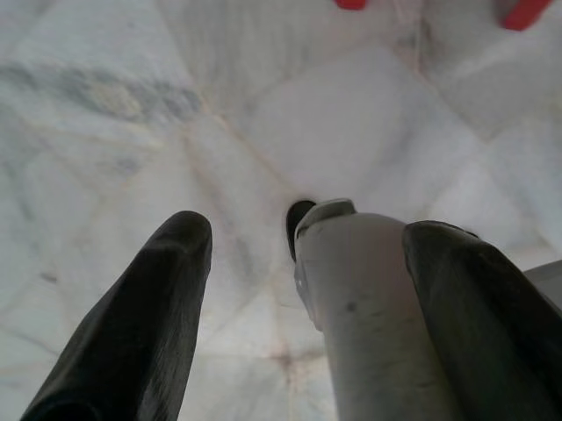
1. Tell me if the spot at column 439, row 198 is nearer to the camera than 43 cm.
no
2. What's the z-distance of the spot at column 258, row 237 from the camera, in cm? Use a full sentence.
The image puts the spot at column 258, row 237 at a depth of 62.2 cm.
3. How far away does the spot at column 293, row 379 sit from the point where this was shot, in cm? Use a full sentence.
The image puts the spot at column 293, row 379 at a depth of 63.4 cm.
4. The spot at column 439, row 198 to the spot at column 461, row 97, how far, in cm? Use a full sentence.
Measured point to point, the spot at column 439, row 198 and the spot at column 461, row 97 are 17.4 cm apart.
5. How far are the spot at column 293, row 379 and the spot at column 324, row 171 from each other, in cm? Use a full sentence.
The straight-line distance between the spot at column 293, row 379 and the spot at column 324, row 171 is 37.5 cm.
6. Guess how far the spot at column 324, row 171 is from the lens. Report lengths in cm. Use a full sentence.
In camera coordinates, the spot at column 324, row 171 has a depth of 60.9 cm.
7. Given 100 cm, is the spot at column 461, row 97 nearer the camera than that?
yes
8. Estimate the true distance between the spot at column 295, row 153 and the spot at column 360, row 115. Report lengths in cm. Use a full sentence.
The real-world distance between the spot at column 295, row 153 and the spot at column 360, row 115 is approximately 12.8 cm.
